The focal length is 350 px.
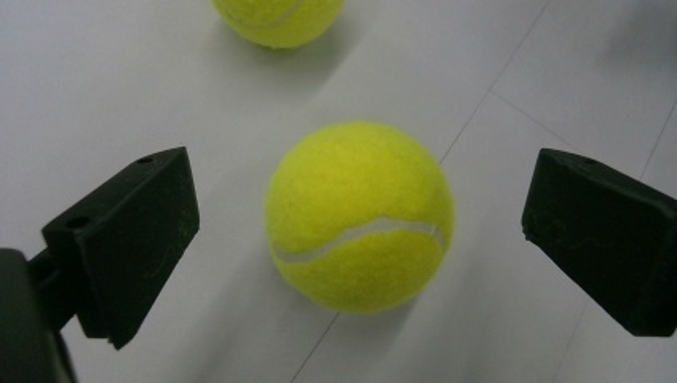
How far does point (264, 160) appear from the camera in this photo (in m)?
0.16

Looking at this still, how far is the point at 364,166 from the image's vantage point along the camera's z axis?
0.10m

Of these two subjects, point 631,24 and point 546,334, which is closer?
point 546,334

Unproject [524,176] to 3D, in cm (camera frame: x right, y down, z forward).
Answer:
(9.6, -0.8, 17.8)

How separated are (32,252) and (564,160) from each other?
7.44 inches

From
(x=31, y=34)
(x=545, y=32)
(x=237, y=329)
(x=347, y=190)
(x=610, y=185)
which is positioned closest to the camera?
(x=610, y=185)

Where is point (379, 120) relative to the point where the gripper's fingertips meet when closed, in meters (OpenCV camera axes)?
(0.016, -0.032, 0.070)

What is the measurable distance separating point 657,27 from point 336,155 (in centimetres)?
25.7

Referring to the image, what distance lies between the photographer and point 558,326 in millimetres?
157

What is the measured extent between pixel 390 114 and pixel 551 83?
10.1 centimetres

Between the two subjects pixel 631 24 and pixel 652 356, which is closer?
pixel 652 356

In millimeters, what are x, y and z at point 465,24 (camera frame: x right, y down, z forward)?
(75, -99, 204)

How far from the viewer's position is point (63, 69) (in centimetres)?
16.5

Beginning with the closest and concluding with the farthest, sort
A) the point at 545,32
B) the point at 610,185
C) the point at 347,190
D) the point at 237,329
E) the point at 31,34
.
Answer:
1. the point at 610,185
2. the point at 347,190
3. the point at 237,329
4. the point at 31,34
5. the point at 545,32

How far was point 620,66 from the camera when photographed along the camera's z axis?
8.23 inches

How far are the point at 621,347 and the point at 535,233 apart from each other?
0.393 ft

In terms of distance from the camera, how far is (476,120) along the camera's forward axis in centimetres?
18.5

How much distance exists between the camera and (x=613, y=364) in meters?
0.15

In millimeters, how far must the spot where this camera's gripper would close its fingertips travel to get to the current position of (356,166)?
10

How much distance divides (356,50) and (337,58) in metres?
0.01

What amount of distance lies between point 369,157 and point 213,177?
8.8cm

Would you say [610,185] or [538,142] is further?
[538,142]

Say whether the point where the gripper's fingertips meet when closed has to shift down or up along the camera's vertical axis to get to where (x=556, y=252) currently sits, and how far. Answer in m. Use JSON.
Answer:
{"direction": "down", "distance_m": 0.019}

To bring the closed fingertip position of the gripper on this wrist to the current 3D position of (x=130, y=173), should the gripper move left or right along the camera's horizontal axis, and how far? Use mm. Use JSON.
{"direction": "left", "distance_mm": 51}

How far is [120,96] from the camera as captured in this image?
164mm

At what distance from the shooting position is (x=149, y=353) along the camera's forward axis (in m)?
0.13

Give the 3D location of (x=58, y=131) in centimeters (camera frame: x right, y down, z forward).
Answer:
(-12.7, -2.7, 15.5)
